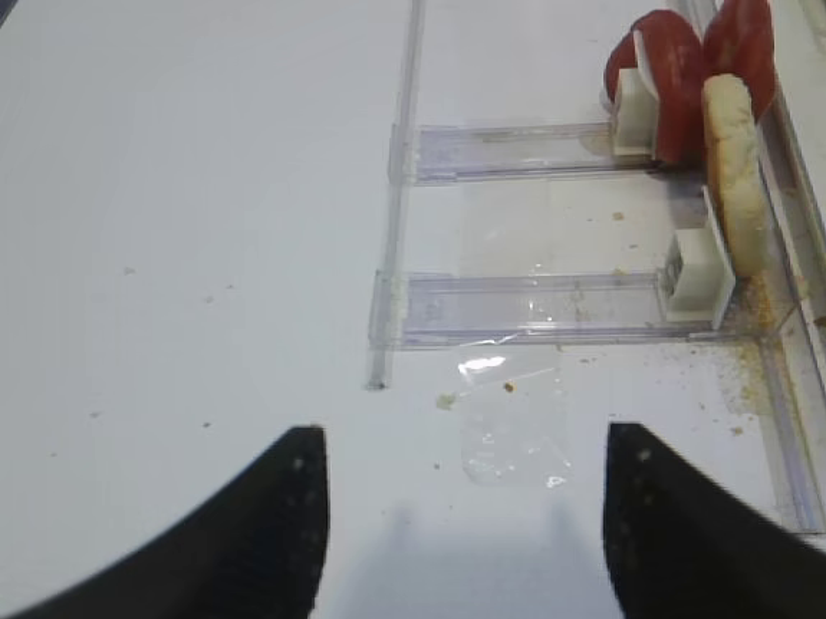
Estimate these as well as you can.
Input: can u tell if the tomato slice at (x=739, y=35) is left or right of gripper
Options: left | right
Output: right
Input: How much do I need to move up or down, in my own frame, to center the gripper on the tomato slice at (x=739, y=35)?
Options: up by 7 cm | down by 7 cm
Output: up by 7 cm
